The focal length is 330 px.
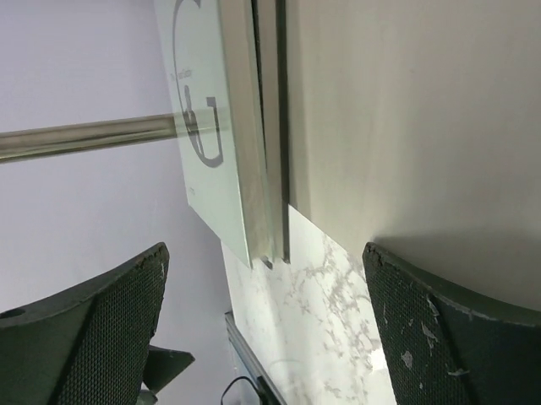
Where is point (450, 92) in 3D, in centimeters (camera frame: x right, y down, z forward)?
(5.5, -3.3, 9.9)

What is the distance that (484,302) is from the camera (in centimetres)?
8.1

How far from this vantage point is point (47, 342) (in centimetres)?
6.7

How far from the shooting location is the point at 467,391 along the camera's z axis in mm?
72

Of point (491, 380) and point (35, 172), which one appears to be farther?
point (35, 172)

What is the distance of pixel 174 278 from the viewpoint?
2.458ft

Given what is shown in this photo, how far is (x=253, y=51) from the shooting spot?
166 millimetres

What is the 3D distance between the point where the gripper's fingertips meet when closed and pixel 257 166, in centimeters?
5.6

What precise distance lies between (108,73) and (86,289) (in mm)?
627

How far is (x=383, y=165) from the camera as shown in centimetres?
13.5

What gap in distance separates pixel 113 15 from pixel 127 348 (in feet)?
2.175

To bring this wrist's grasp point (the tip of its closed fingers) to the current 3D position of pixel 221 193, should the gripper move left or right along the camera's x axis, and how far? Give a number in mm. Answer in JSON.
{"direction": "left", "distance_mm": 29}

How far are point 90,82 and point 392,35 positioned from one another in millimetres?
628

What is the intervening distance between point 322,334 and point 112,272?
30.2 centimetres

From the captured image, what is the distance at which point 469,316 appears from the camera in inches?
2.77

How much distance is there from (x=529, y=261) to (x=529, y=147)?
0.032 meters

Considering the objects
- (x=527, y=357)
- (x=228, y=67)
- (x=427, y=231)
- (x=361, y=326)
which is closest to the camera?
(x=527, y=357)

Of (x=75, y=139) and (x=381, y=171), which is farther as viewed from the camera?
(x=75, y=139)

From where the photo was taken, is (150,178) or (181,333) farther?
(181,333)

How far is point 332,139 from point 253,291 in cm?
44.9

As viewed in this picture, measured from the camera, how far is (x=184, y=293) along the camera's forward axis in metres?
0.768

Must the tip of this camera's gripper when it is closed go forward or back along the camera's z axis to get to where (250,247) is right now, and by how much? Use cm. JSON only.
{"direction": "forward", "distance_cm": 5.0}

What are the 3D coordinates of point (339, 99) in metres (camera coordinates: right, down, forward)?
(0.031, -0.046, 0.147)

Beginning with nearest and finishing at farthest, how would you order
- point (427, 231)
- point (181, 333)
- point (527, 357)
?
point (527, 357) → point (427, 231) → point (181, 333)

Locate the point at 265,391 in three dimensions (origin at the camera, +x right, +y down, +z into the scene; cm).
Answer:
(-0.7, 35.4, 61.7)

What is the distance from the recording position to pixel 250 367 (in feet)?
2.225

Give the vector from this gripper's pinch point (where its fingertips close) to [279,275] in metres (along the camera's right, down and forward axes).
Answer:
(0.016, 0.075, 0.288)
